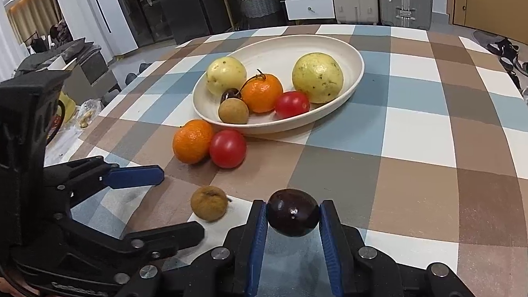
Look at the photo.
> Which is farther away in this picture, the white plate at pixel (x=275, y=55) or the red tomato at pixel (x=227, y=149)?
white plate
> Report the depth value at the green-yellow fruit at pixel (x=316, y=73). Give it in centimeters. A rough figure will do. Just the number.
23
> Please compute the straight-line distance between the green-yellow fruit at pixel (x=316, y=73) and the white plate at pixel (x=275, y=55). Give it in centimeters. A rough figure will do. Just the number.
16
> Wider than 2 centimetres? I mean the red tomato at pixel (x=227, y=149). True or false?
True.
